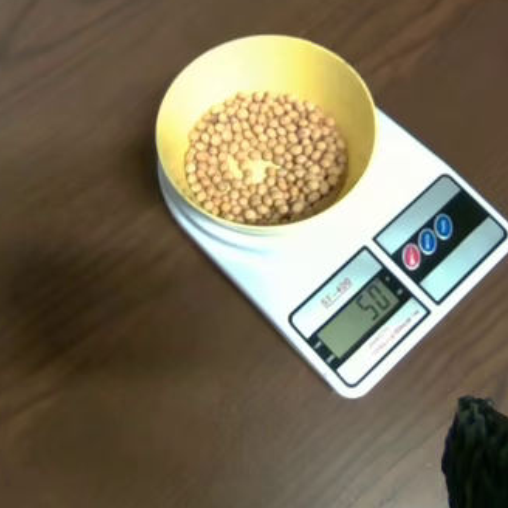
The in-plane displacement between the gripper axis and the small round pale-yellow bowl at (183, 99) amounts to 1.9 cm to the left and 2.5 cm up.
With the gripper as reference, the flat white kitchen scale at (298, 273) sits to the right.
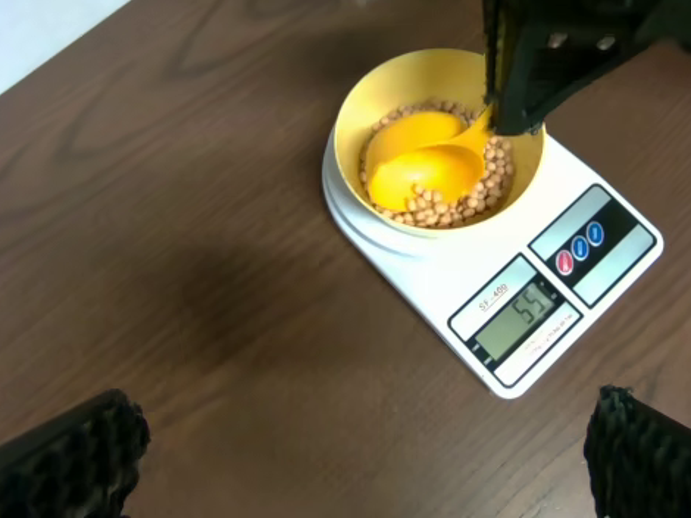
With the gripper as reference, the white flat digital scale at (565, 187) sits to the right.
